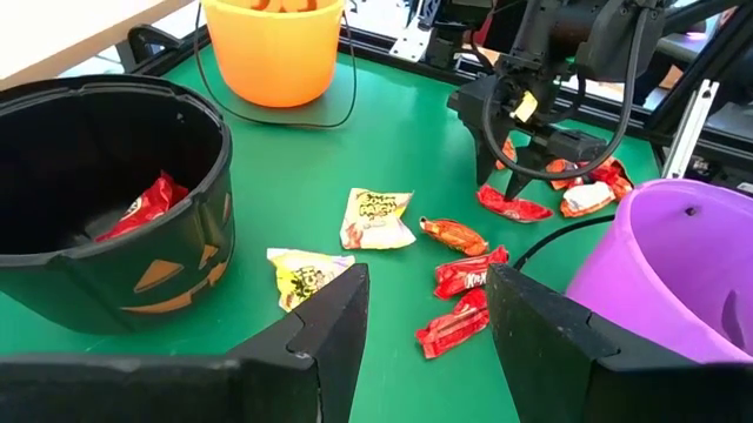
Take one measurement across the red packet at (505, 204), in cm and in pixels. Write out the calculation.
Physical size ~ 8.2 cm
Edge pixels: (476, 193), (544, 219)
Size in pixels = sqrt((544 - 476)**2 + (219 - 193)**2) = 73 px
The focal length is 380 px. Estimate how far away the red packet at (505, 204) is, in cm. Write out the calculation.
Depth = focal length * physical size / size in pixels = 380 * 8.2 / 73 = 42.7 cm
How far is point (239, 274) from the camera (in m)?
0.342
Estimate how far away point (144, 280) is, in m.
0.229
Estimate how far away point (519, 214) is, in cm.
43.3
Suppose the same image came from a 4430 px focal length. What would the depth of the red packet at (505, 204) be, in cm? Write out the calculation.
Depth = focal length * physical size / size in pixels = 4430 * 8.2 / 73 = 497.6 cm
